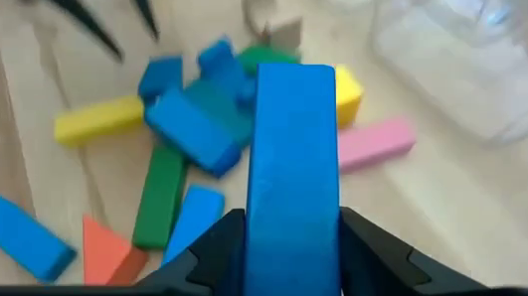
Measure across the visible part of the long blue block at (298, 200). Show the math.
Actual size ~ 2.7 cm
Opposite edges: (248, 198), (338, 202)
Size in the image = sqrt((338 - 248)**2 + (202 - 198)**2) = 90 px
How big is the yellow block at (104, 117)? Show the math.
Actual size ~ 7.1 cm
Opposite edges: (55, 134), (142, 106)
Size in the image = sqrt((142 - 55)**2 + (134 - 106)**2) = 91 px
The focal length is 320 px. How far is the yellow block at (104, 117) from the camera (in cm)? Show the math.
Depth = focal length * actual size / size in the image = 320 * 7.1 / 91 = 25.0 cm
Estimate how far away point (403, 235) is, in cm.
21.0
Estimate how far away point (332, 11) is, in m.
0.31
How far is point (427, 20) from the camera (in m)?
0.29
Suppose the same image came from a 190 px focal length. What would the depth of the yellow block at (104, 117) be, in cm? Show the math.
Depth = focal length * actual size / size in the image = 190 * 7.1 / 91 = 14.8 cm
